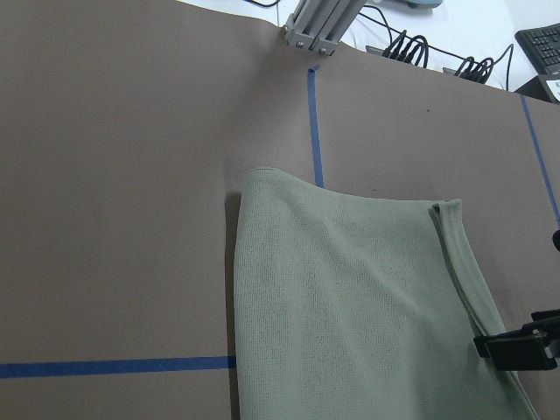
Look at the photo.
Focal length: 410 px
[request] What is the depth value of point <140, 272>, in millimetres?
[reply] 354
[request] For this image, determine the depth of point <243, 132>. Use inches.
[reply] 17.6
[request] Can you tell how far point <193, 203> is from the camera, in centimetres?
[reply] 39.6
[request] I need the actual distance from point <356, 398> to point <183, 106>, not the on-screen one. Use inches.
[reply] 13.4
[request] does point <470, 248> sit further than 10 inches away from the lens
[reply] Yes
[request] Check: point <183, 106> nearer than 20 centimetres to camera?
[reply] No
